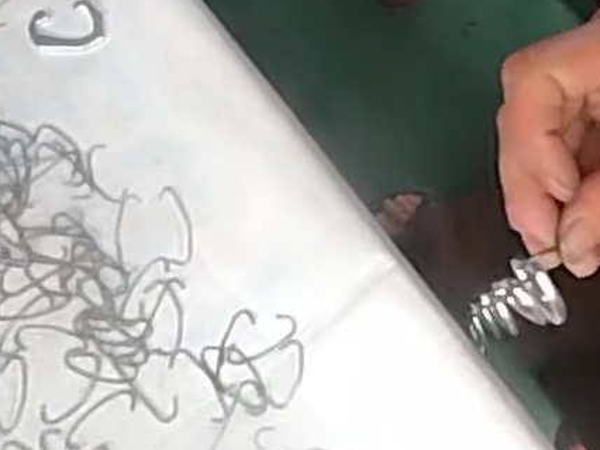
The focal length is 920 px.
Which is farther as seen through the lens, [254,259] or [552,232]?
[254,259]

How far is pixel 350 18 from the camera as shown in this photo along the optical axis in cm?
132.0

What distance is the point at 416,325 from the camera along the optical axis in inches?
17.65

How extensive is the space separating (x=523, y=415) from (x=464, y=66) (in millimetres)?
956

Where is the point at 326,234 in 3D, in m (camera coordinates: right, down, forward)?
(0.013, 0.004, 0.462)

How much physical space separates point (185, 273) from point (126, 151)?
2.78 inches

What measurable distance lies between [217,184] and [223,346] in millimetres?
80

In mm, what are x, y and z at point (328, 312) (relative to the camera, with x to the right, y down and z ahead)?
(15, 42, 455)

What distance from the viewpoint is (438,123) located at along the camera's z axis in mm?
1336

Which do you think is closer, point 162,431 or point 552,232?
point 552,232

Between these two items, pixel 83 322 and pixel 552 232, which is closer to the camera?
pixel 552 232

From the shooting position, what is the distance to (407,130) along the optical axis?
1337mm

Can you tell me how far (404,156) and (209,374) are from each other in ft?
2.989

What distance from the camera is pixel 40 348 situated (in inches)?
18.52

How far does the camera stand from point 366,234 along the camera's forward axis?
1.515ft

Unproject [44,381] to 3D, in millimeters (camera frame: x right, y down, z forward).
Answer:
(-123, 75, 468)

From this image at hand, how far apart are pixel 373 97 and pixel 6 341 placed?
928mm

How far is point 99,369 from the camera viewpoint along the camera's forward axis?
1.527ft

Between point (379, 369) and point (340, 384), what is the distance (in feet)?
0.067

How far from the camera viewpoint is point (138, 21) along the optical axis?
48.7 cm

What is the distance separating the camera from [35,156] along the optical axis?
0.484m
